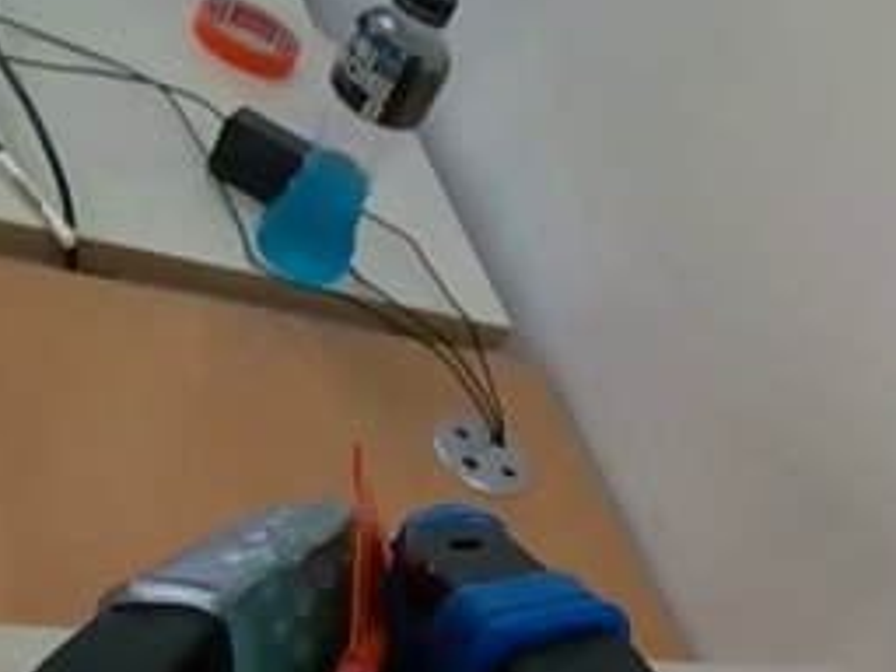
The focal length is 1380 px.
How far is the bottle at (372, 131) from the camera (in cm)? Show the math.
Actual span ≈ 5.7 cm
Edges: (322, 107), (401, 146)
Span in pixels = sqrt((401 - 322)^2 + (146 - 107)^2) = 88 px
Distance = focal length * actual span / span in pixels = 1380 * 5.7 / 88 = 89.4 cm
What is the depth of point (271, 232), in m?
0.96
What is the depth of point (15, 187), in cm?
87.1
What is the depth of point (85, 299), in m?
0.84
